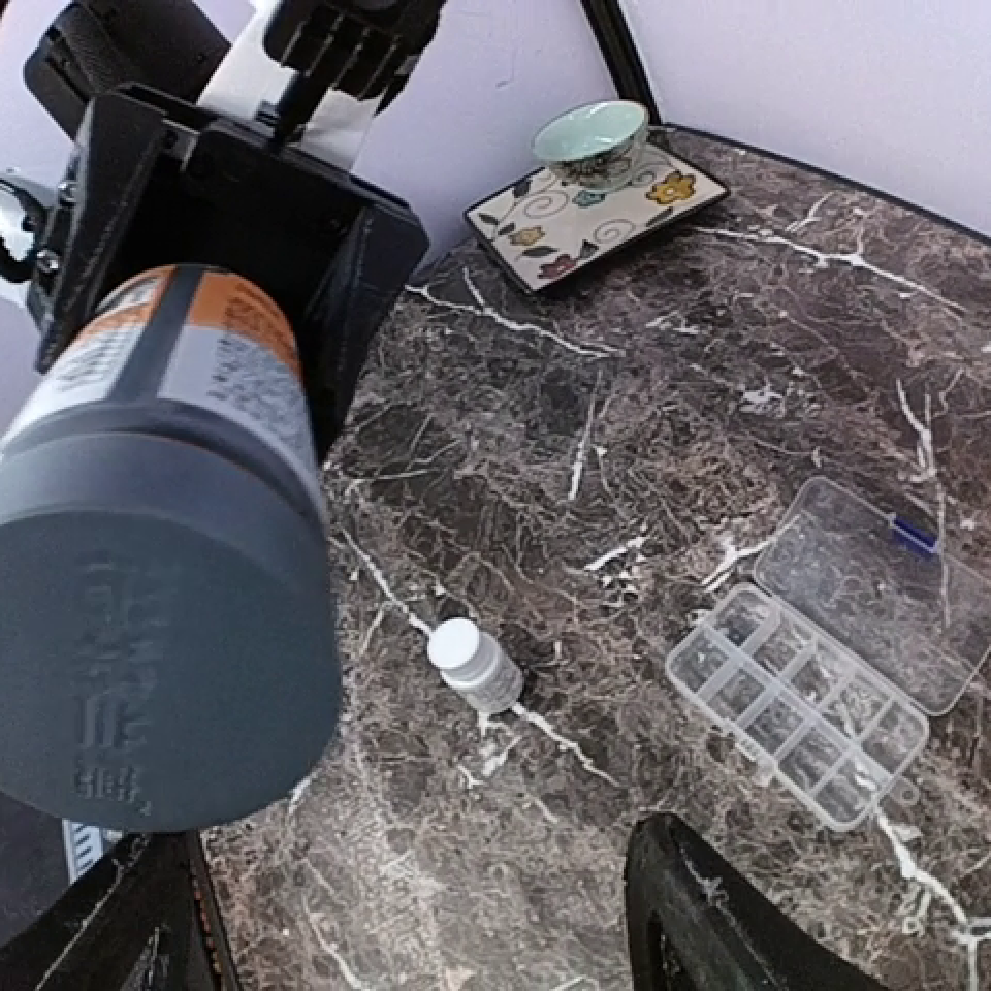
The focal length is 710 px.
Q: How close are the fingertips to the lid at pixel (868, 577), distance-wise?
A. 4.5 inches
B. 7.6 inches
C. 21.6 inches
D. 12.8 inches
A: D
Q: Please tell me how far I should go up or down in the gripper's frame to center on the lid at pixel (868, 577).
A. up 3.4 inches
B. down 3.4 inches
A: B
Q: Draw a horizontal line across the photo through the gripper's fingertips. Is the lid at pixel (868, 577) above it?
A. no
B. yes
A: B
